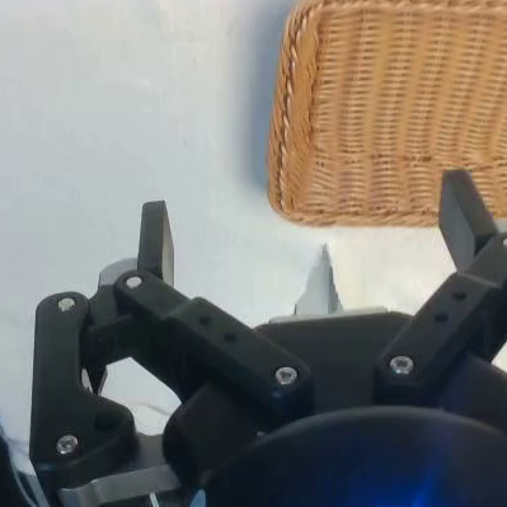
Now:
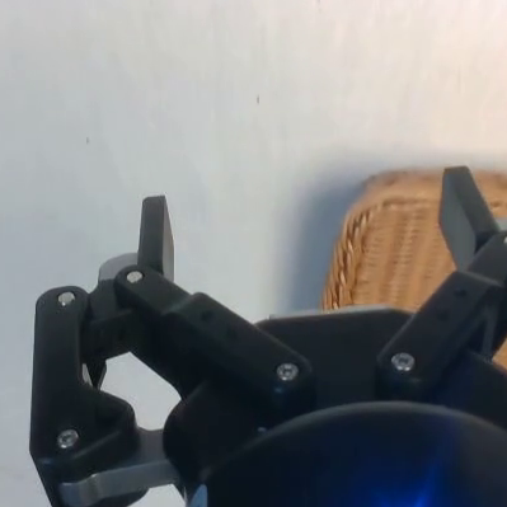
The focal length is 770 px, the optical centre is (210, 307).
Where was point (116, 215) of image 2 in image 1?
[71, 35]
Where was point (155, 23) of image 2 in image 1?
out of view
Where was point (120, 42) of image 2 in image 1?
out of view
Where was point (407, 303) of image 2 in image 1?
[367, 124]
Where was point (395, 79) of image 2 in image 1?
out of view
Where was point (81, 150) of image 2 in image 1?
out of view
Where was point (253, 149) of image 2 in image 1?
out of view
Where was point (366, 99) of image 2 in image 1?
out of view
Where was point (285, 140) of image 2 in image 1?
out of view
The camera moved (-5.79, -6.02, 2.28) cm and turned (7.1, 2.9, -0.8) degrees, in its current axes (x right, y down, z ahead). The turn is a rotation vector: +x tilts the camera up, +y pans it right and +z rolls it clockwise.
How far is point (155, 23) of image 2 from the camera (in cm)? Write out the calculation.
Same point in image 1: out of view, so can't triangulate
Estimated depth ≈ 46.1 cm
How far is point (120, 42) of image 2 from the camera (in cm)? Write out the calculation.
Same point in image 1: out of view, so can't triangulate
Estimated depth ≈ 46.8 cm
